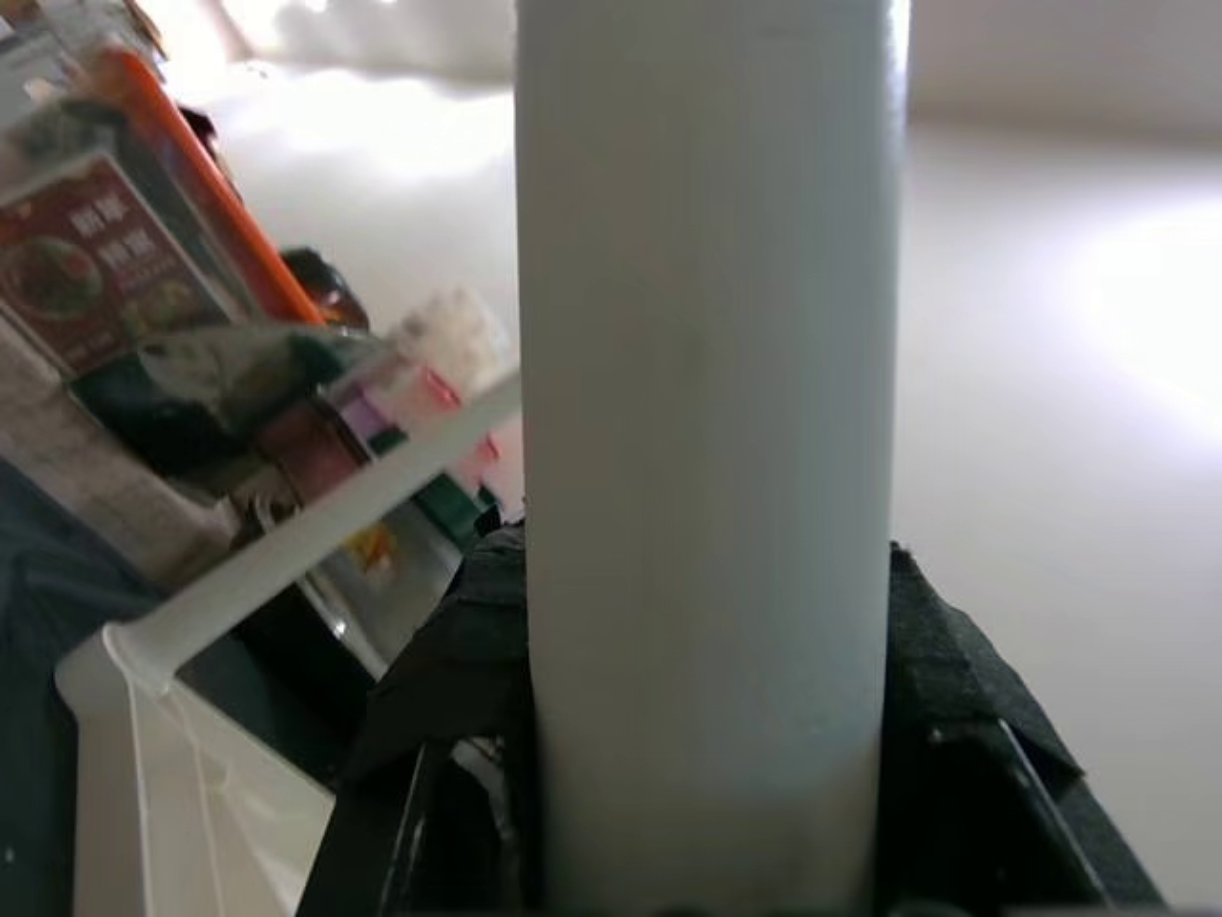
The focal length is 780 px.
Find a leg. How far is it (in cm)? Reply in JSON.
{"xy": [705, 440], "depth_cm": 5.6}
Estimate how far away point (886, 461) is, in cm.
6.2
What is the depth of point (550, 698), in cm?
6.1
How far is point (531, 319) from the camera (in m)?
0.061
